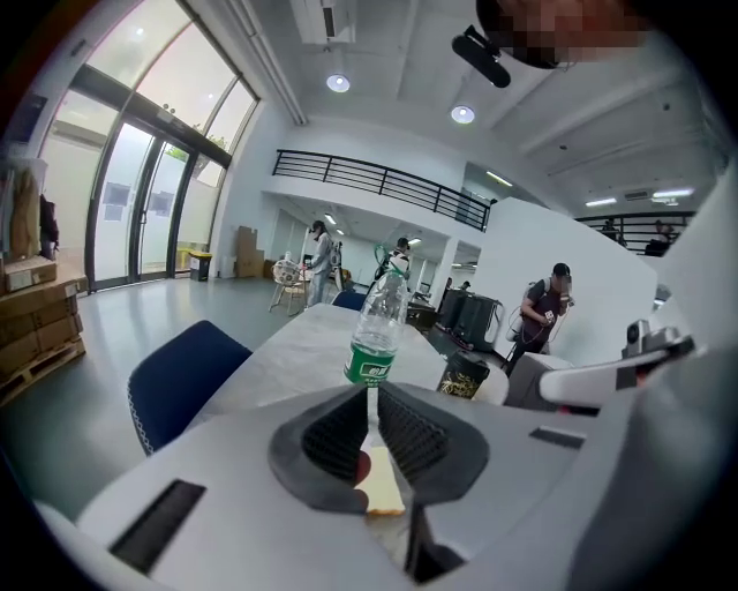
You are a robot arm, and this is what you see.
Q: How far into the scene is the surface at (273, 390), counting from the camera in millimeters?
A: ~323 mm
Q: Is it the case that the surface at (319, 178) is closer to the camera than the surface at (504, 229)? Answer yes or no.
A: no
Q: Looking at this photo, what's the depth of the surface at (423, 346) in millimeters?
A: ~816 mm
